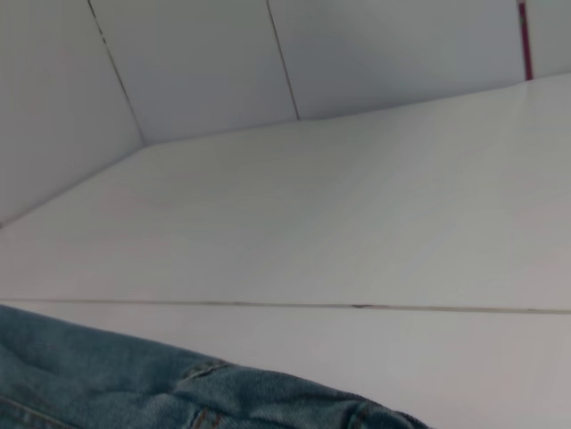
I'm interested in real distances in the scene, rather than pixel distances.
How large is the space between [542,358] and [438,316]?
0.233ft

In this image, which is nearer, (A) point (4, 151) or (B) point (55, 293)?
(B) point (55, 293)

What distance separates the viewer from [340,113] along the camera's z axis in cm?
93.2

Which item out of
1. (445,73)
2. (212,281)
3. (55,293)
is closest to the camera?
(212,281)

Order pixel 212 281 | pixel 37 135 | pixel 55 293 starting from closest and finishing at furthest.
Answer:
pixel 212 281 → pixel 55 293 → pixel 37 135

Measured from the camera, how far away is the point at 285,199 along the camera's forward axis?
2.099 feet

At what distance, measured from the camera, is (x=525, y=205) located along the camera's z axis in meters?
0.46

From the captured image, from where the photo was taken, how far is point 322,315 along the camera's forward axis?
1.271 feet

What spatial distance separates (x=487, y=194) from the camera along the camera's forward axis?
494 millimetres

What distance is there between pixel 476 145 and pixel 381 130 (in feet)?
0.64

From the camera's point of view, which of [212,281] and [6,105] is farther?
[6,105]

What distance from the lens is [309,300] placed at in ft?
1.35

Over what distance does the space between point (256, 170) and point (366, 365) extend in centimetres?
50.8

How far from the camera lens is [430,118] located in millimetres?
783

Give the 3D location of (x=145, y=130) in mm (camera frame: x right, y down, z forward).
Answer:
(-304, -179, 1132)

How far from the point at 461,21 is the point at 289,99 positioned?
312mm

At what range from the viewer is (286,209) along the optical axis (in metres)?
0.61

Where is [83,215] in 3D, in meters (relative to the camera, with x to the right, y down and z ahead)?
(-0.319, 0.000, 0.834)

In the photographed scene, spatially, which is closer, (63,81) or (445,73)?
(445,73)

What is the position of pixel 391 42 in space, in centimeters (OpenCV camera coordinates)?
(15.3, -26.6, 83.6)

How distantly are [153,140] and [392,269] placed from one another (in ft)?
2.75

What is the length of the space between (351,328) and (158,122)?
2.797ft

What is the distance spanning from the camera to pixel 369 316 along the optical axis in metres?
0.37
